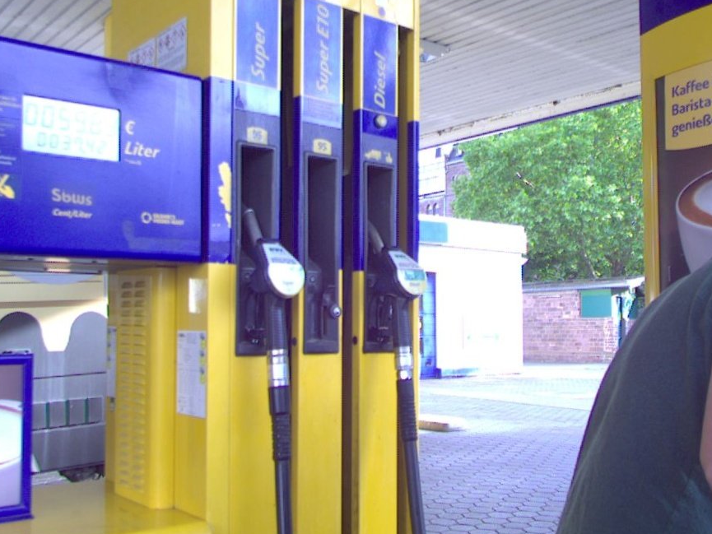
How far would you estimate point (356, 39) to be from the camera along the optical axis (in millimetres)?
1649

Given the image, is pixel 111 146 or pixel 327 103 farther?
pixel 327 103

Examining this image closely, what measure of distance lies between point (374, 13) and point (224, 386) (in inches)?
743

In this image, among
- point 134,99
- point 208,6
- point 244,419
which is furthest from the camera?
point 244,419

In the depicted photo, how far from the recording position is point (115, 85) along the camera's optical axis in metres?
1.54

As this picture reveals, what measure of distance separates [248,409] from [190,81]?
43.6ft

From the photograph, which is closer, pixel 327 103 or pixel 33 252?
pixel 33 252

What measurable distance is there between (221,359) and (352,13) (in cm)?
2081

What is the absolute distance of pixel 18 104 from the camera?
142 cm

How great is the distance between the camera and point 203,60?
1432mm

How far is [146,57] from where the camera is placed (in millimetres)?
1395

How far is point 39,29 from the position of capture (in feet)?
4.19

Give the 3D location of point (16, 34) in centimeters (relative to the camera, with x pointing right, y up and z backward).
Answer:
(-51, 34, -124)

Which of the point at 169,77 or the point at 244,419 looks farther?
the point at 244,419

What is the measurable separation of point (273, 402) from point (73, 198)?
1438cm

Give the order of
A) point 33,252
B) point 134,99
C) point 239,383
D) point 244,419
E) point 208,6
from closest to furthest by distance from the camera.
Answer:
1. point 33,252
2. point 134,99
3. point 208,6
4. point 244,419
5. point 239,383

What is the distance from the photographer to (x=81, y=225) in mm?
1220

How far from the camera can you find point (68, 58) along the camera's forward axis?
1.29m

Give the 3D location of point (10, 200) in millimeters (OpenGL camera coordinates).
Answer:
(-510, 94, -1217)

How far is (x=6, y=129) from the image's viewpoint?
3.92ft

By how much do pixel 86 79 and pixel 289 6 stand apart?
38 centimetres

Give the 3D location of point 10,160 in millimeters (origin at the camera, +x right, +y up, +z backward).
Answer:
(-515, 153, -1232)

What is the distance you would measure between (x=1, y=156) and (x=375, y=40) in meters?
0.99
